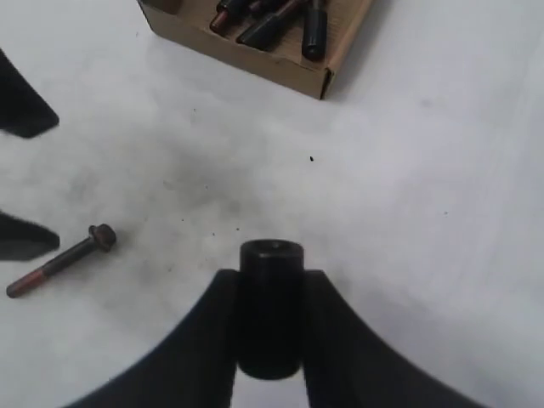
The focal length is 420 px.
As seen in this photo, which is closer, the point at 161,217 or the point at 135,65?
the point at 161,217

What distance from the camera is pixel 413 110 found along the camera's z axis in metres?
0.310

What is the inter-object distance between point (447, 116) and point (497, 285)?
4.83 inches

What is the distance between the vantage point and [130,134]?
1.011 feet

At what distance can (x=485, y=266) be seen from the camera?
0.274 meters

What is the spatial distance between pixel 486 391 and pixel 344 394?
0.237 m

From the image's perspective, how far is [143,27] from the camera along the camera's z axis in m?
0.338

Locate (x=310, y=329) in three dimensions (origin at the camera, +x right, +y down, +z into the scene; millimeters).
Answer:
(9, 34, 100)

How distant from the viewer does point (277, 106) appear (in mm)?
314

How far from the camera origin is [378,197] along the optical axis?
290 mm

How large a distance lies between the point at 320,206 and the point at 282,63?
10.3 cm

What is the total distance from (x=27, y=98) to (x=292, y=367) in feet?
0.570

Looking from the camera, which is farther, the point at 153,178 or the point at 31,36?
the point at 31,36

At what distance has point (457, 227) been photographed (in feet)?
0.926

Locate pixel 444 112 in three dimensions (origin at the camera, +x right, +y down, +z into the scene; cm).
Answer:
(12.8, -5.4, 31.0)

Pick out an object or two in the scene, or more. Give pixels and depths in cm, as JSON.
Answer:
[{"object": "bolt", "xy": [60, 259], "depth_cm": 27.1}, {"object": "black sleeve", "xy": [269, 340], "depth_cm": 10.7}, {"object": "cardboard box", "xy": [280, 72], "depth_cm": 30.1}]

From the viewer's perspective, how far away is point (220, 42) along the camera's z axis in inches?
11.79

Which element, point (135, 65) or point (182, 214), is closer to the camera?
point (182, 214)
